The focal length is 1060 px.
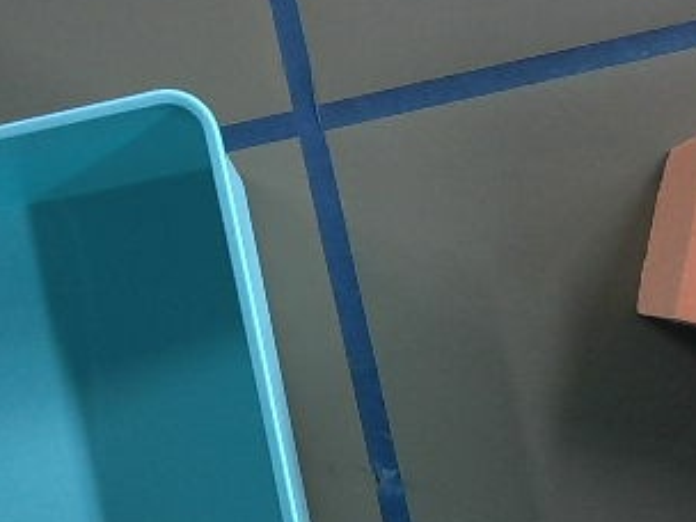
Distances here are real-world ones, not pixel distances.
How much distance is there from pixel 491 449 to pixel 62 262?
171 millimetres

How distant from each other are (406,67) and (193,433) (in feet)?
0.51

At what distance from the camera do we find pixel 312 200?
1.284 ft

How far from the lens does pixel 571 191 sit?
0.39 metres

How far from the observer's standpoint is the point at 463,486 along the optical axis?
0.39m

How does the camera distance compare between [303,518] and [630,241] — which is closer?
[303,518]

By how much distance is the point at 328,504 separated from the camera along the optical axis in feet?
1.28

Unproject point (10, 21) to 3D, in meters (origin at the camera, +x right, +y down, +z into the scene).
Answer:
(-0.126, -0.089, 0.396)

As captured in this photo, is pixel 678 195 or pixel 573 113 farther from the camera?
pixel 573 113

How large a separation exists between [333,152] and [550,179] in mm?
80

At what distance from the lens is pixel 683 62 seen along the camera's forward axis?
386 mm

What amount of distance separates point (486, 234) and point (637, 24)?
9.5 cm

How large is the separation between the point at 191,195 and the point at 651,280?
0.549 ft

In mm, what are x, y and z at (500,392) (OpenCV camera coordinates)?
(55, 48, 388)

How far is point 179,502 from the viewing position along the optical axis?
0.39m

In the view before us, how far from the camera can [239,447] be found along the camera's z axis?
0.39 meters

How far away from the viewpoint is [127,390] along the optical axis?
39.2 centimetres

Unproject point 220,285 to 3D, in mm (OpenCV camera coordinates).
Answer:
(-46, 9, 391)

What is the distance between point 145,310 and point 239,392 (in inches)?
1.80

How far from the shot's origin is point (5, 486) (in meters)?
0.39

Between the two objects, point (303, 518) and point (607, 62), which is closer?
point (303, 518)
